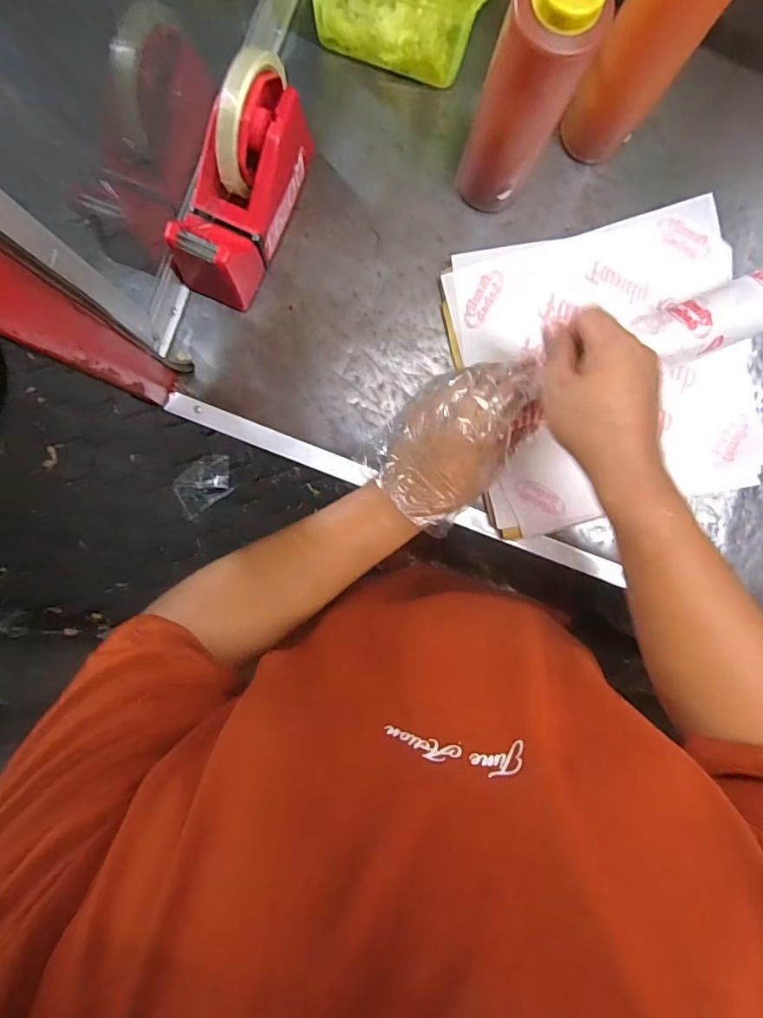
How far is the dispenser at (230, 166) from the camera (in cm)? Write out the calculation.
Endpoints: (280, 61), (191, 291)
Actual size ≈ 19.6 cm
Size in the image = √((280 − 191)² + (291 − 61)²) = 247 px
Focal length ≈ 510 px
Depth = focal length × actual size / size in the image = 510 × 19.6 / 247 = 40.5 cm
